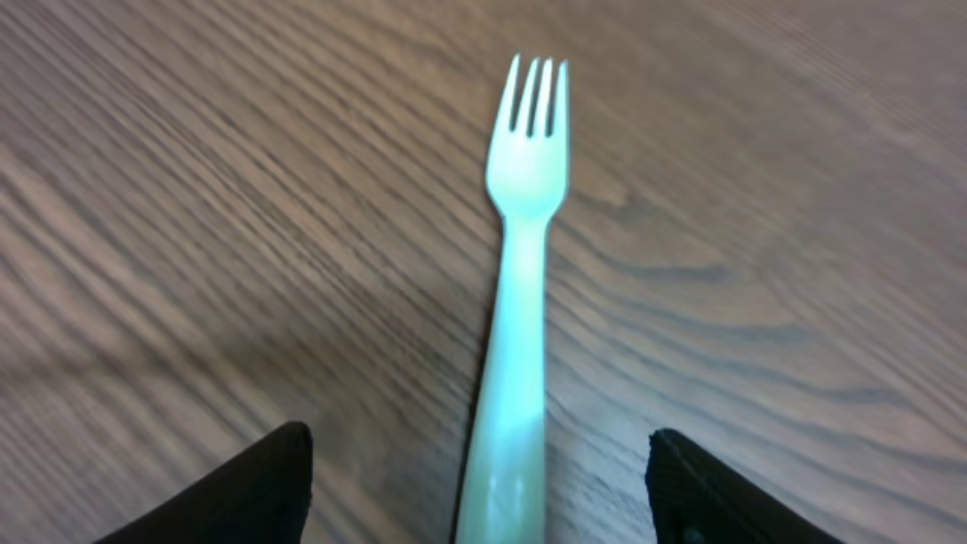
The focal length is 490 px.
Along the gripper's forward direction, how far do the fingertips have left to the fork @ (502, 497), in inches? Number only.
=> 0.6
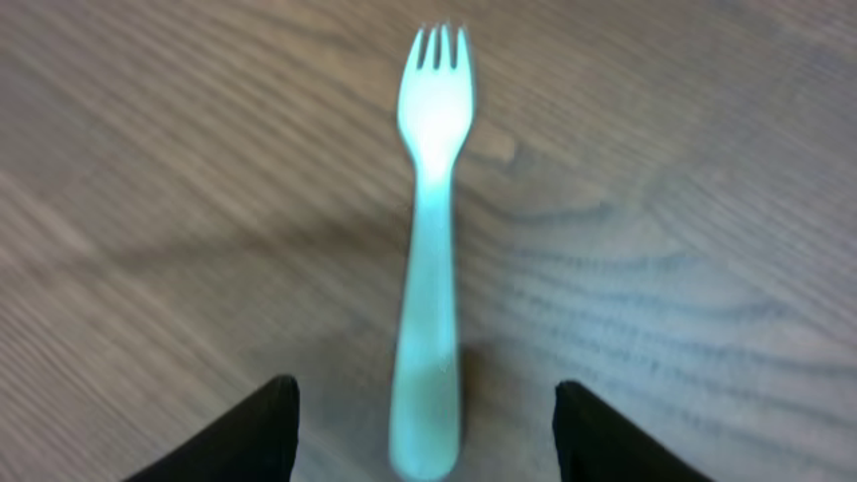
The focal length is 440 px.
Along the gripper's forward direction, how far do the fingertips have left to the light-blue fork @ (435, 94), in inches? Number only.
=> 3.9
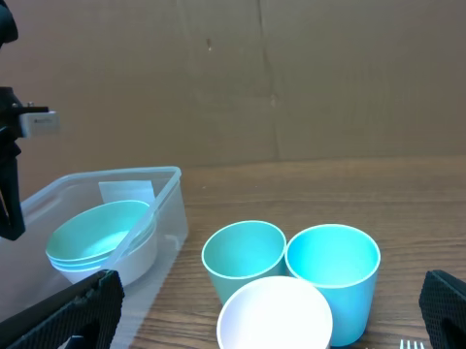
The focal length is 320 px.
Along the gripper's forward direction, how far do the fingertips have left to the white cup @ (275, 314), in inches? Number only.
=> 3.5
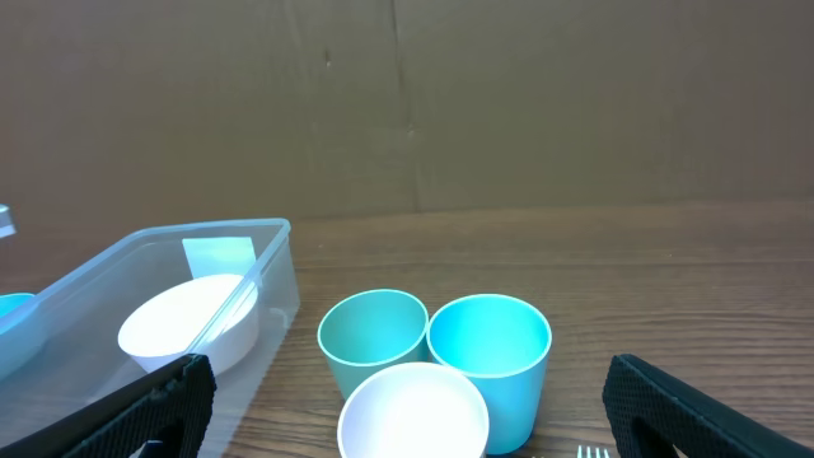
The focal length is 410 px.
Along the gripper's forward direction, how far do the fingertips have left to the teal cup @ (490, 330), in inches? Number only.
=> 6.5
